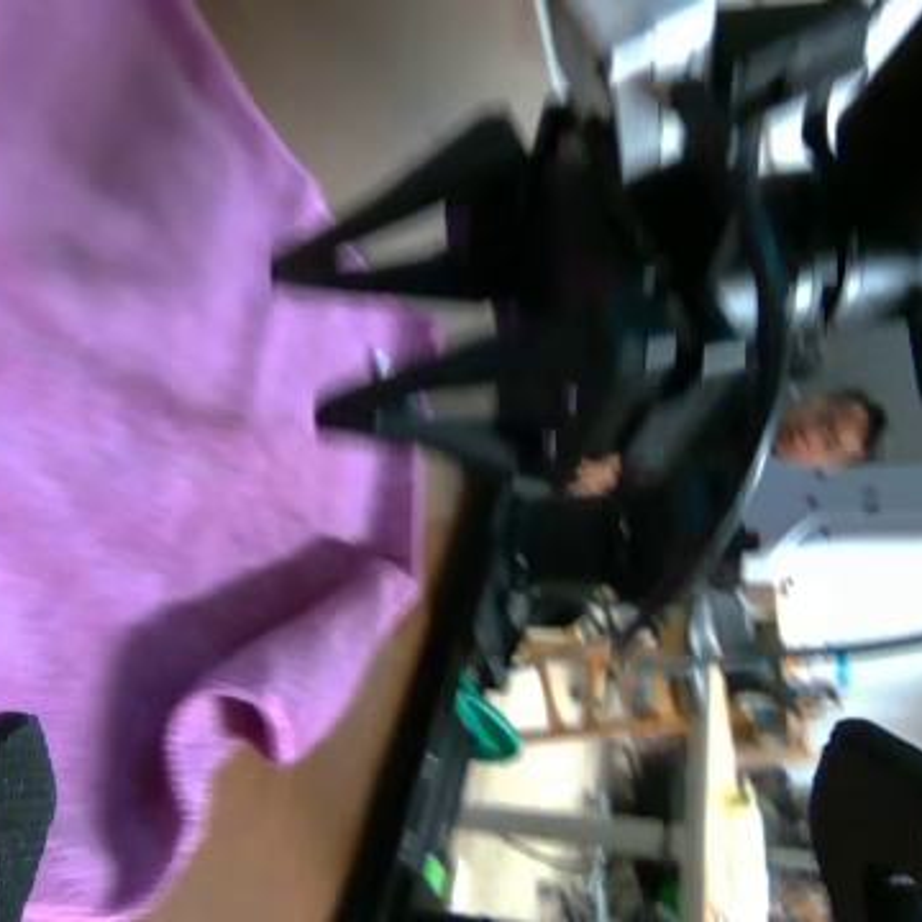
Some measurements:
**Would a move to the left bring the gripper in line with the purple microfibre cloth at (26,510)? True or false?**
True.

**I need the approach-axis distance from the fingertips to the purple microfibre cloth. Measure in metres.**
0.133

